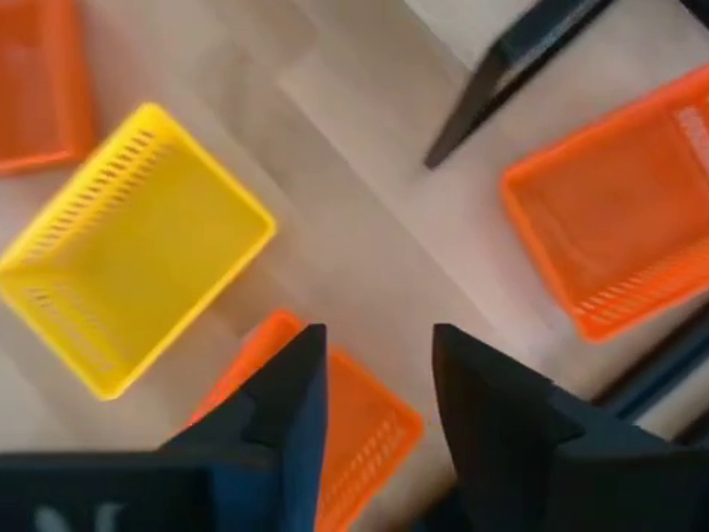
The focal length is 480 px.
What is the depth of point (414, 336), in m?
0.331
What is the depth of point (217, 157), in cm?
34.1
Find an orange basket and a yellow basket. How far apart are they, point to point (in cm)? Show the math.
Orange basket: pixel (656, 204), depth: about 32.1 cm
Yellow basket: pixel (151, 229), depth: about 34.3 cm
Offset in the image plane: about 35.1 cm
Depth offset = 34.3 - 32.1 = 2.2 cm
Straight-line distance = sqrt(offset in the image plane^2 + depth offset^2) = sqrt(35.1^2 + 2.2^2) = 35.2 cm
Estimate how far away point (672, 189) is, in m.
0.320
